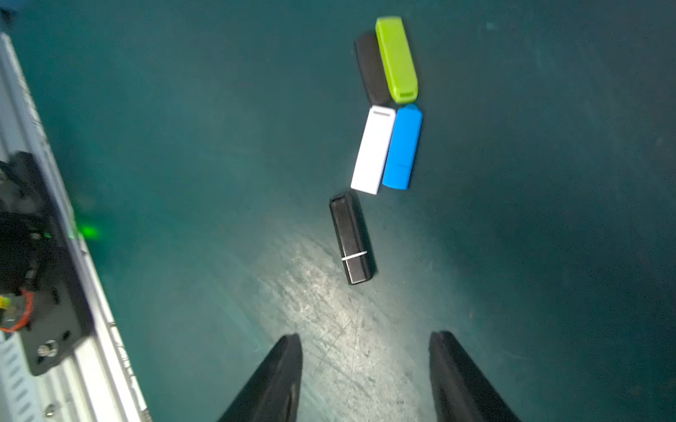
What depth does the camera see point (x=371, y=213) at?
Point (x=371, y=213) sits about 20.0 cm away.
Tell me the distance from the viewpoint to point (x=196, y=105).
I'd estimate 25.7 cm.
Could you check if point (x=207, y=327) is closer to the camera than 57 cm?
yes
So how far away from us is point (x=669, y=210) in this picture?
Roughly 14.6 cm from the viewpoint.
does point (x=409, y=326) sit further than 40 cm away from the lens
no
